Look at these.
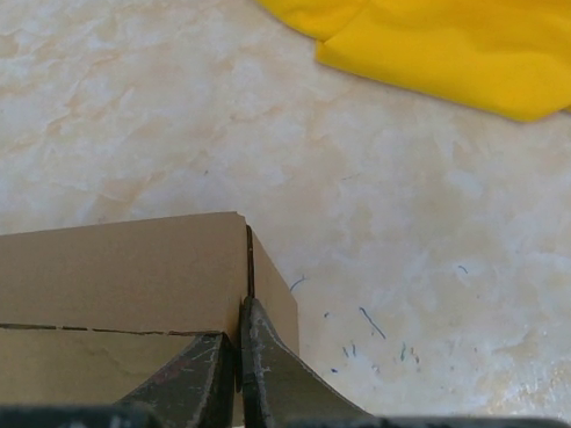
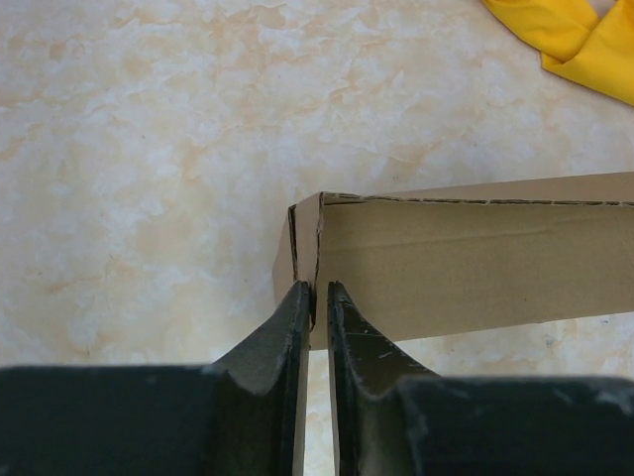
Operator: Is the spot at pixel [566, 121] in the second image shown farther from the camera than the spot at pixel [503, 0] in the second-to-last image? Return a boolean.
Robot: True
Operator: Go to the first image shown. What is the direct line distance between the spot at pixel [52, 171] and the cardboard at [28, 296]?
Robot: About 0.262 m
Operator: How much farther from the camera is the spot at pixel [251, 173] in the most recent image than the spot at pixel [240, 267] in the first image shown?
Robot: 0.228 m
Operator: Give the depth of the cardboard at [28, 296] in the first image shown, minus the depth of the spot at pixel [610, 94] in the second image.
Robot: -0.263 m
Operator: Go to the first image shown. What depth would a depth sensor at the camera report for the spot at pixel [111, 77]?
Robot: About 0.408 m
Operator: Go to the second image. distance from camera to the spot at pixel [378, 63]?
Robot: About 0.419 m
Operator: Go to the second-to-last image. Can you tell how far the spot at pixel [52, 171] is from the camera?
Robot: About 0.390 m
